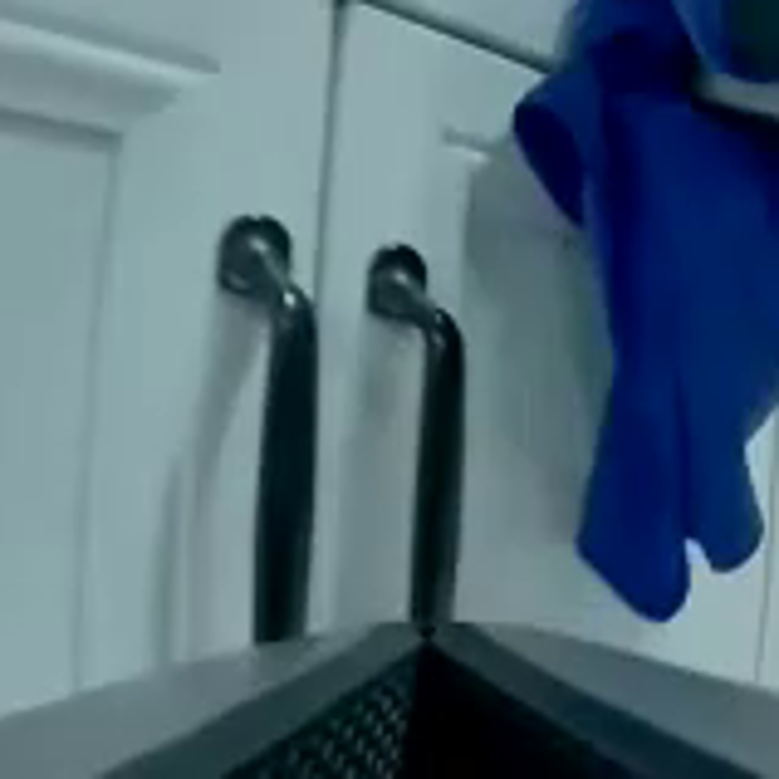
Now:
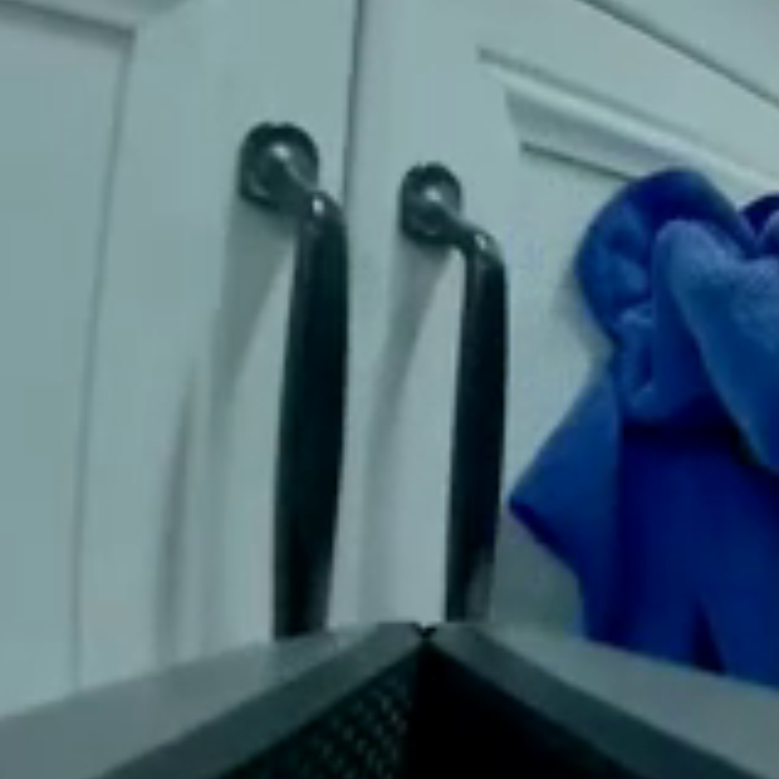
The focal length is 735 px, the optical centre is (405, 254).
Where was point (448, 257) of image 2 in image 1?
[411, 334]
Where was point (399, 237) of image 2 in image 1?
[366, 317]
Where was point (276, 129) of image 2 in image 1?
[254, 222]
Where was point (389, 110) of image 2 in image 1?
[357, 196]
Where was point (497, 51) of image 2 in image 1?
[460, 131]
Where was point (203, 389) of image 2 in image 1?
[187, 465]
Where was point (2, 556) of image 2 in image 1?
[8, 620]
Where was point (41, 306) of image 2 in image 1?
[39, 395]
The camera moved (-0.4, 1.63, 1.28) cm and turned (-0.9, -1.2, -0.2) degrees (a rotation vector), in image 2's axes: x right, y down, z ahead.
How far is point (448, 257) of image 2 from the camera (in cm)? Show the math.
Match in image 1: (411, 334)
Lens distortion: small
With the camera's turn undone = (411, 334) rotated by (0.9, 1.2, 0.2) degrees = (426, 322)
Parallax in y = 322 - 257 = 65 px
Pixels from centre = 322 - 254 = 68 px
Depth = (focal length * move down - pixels from centre * move ahead) / parallax = (735 * 1.63 - 68 * 1.28) / 65 = (1198.05 - 87.04) / 65 = 1111.01 / 65 = 17.1 cm
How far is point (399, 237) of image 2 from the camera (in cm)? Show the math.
Match in image 1: (366, 317)
Lens distortion: small
With the camera's turn undone = (366, 317) rotated by (0.9, 1.2, 0.2) degrees = (381, 305)
Parallax in y = 305 - 237 = 68 px
Pixels from centre = 305 - 254 = 51 px
Depth = (focal length * move down - pixels from centre * move ahead) / parallax = (735 * 1.63 - 51 * 1.28) / 68 = (1198.05 - 65.28) / 68 = 1132.77 / 68 = 16.7 cm
